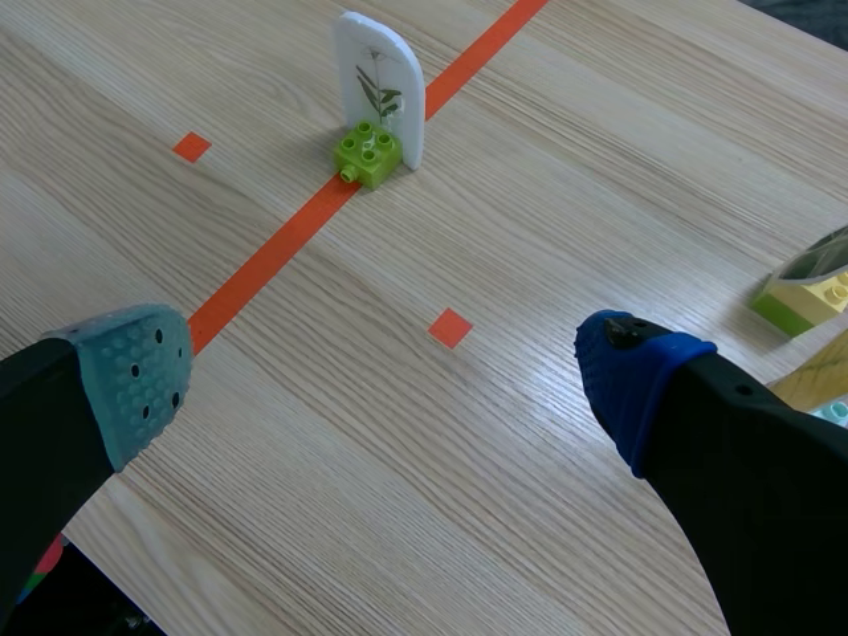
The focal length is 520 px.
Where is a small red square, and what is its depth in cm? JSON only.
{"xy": [448, 330], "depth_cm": 32.0}
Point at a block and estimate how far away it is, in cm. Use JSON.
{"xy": [369, 151], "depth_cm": 34.0}
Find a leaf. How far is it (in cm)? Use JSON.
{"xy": [369, 93], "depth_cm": 31.8}
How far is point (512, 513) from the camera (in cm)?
28.0
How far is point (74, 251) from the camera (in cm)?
32.1
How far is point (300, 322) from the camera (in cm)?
31.4
